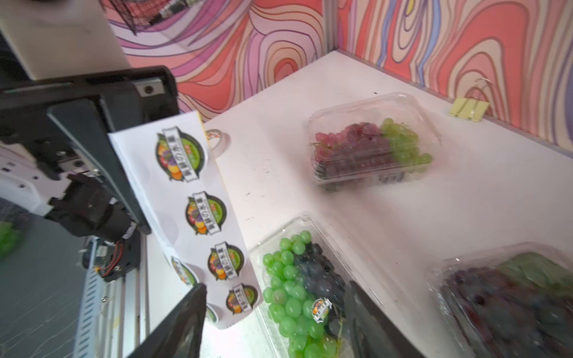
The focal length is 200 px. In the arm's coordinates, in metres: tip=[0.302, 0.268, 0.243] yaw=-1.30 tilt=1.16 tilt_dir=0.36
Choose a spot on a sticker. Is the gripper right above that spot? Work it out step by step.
Sticker: at (180, 153)
Going straight down, the gripper lands at: (307, 329)
Error right in the picture ≈ -0.032 m
Error up in the picture ≈ 0.039 m
Picture right, in the arm's axes = (cos(yaw), sin(yaw)) = (cos(-1.30), sin(-1.30)) = (0.267, -0.964)
Picture up, in the arm's axes = (-sin(yaw), cos(yaw)) = (0.964, 0.267)
Move = error right × picture right + error up × picture up = -0.032 × (0.267, -0.964) + 0.039 × (0.964, 0.267) = (0.029, 0.041) m
New position = tip + move = (0.302, 0.268) + (0.029, 0.041) = (0.331, 0.309) m
Distance to move = √(0.029² + 0.041²) = 0.050 m
Lined up (within 0.02 m)? 0.050 ≥ 0.02, so no
